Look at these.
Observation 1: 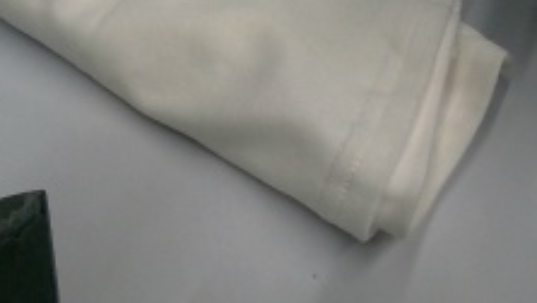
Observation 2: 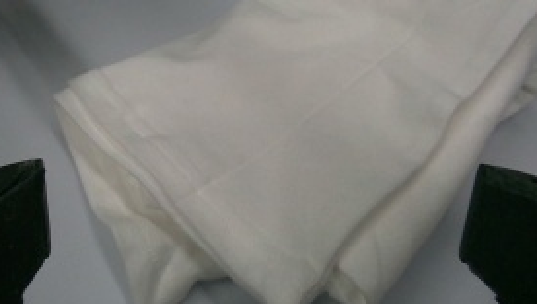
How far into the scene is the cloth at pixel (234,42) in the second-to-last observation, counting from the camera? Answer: It's about 6.8 inches away.
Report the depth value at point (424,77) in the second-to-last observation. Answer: It's roughly 6.8 inches from the lens.
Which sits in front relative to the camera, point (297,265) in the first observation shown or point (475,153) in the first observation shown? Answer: I'd say point (297,265) in the first observation shown.
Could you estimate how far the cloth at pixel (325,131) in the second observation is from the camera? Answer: It's 6.8 inches away.
